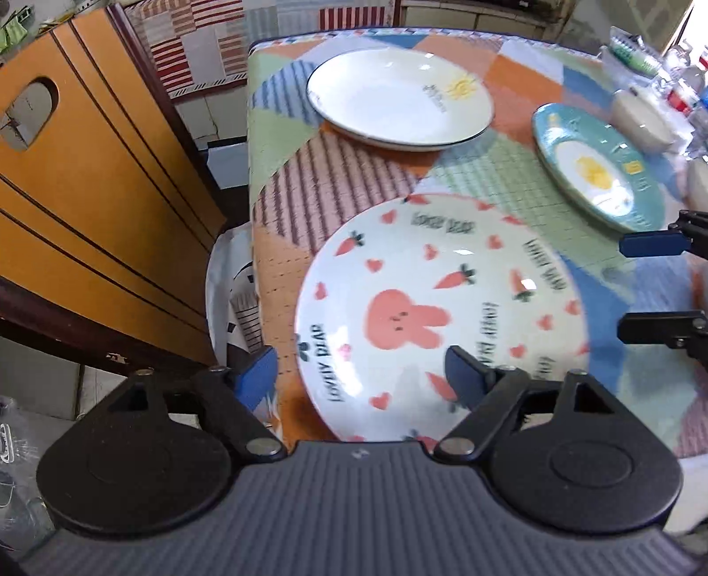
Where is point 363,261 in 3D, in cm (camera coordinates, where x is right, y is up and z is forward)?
(0.4, 0.9, 23.3)

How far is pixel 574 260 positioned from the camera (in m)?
0.26

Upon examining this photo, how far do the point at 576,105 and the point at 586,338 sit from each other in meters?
0.41

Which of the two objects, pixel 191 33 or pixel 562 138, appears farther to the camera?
pixel 191 33

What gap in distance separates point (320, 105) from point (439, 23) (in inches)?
46.57

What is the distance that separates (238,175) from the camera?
1310 millimetres

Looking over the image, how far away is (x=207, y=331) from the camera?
0.48 metres

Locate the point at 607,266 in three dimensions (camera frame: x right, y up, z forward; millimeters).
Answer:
(243, 6, 255)

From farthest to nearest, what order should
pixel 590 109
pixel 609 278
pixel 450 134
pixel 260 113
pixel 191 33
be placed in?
pixel 191 33
pixel 590 109
pixel 260 113
pixel 450 134
pixel 609 278

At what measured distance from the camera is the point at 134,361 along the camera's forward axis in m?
0.27

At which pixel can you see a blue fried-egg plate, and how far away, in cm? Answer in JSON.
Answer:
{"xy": [593, 172], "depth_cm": 30.2}

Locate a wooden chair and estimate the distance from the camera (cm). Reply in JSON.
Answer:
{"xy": [88, 177], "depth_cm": 25.5}

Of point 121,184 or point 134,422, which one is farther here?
point 121,184

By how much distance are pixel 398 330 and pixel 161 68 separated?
132.7 centimetres

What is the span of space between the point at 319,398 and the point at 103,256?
27.8 cm

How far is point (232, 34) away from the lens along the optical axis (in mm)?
905

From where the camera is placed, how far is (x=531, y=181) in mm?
298

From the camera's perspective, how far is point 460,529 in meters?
0.04

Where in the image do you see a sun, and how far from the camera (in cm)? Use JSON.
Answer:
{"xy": [462, 88], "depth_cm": 33.8}

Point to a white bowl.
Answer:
(641, 119)

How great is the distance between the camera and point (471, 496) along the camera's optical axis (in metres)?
0.05
